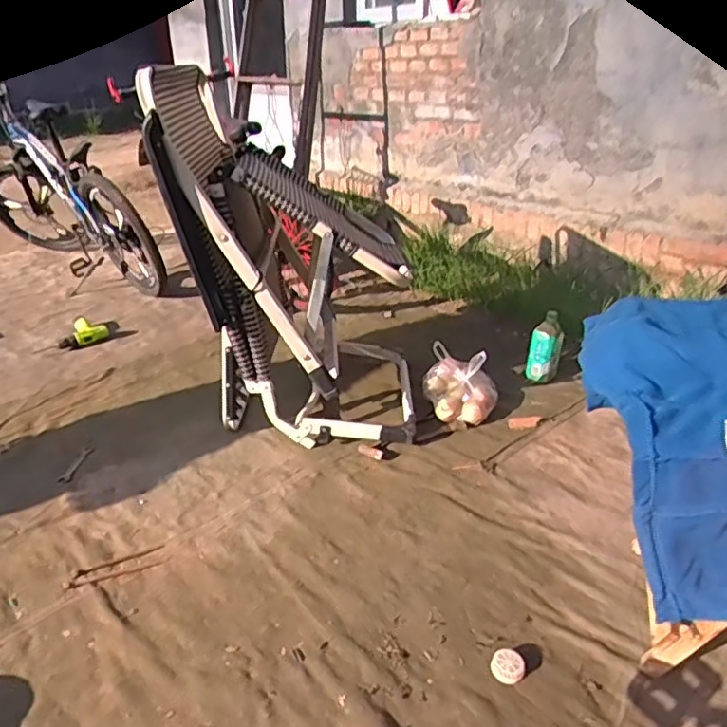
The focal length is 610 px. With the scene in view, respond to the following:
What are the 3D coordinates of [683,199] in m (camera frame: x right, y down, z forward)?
(0.987, -0.504, 1.886)

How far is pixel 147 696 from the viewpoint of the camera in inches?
38.08

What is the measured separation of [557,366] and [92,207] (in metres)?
1.848

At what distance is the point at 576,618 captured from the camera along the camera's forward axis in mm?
1078

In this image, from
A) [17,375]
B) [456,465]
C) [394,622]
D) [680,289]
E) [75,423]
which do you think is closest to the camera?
[394,622]

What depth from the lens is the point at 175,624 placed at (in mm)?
1093

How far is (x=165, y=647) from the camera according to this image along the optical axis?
1.049m

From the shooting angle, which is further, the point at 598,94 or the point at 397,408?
the point at 598,94

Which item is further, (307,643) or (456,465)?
(456,465)

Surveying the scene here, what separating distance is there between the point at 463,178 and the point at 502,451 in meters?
1.602

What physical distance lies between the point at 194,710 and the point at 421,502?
61.2cm

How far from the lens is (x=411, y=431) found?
152.2cm

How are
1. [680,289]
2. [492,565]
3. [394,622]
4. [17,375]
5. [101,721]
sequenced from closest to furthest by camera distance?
[101,721], [394,622], [492,565], [17,375], [680,289]

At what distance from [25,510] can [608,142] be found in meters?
2.111

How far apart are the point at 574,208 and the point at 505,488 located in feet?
4.614

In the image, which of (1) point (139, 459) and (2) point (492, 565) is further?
(1) point (139, 459)

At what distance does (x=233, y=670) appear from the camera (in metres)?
0.982

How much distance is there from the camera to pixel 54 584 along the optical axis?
3.812ft

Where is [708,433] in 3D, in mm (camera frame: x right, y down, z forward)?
(399, 81, 707)

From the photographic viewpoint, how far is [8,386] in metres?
1.836

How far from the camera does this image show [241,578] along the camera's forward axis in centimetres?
115.9

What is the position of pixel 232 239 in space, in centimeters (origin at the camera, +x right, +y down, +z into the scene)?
(-27.3, -25.8, 127.4)

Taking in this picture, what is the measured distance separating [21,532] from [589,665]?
112.7 centimetres
